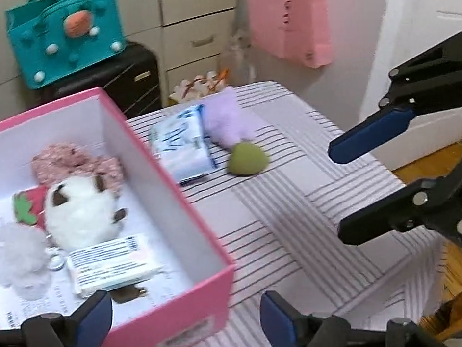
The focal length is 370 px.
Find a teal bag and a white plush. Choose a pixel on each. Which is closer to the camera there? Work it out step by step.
Teal bag: pixel (66, 37), depth ≈ 81.0 cm
White plush: pixel (81, 214), depth ≈ 33.1 cm
Depths: 33.1 < 81.0
Answer: white plush
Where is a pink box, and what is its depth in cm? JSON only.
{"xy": [208, 298], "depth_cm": 24.3}
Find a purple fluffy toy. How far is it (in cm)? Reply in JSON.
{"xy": [228, 118], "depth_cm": 47.1}
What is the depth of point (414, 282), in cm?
37.0
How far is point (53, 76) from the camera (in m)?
0.866
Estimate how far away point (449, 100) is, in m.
0.150
